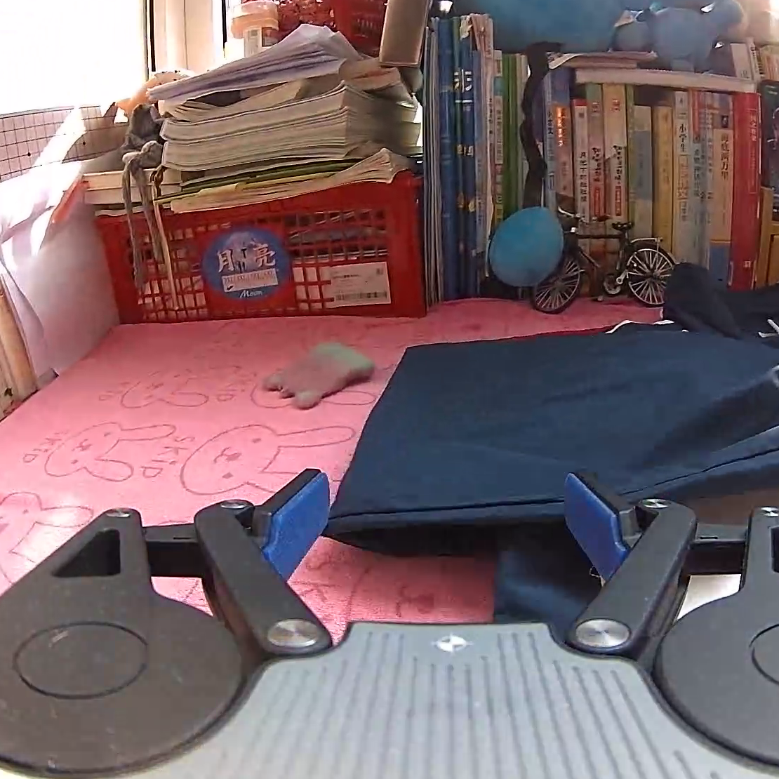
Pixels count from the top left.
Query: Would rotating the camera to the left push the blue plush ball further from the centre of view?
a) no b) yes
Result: b) yes
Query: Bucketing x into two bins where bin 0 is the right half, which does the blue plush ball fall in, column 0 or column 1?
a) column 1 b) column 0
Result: b) column 0
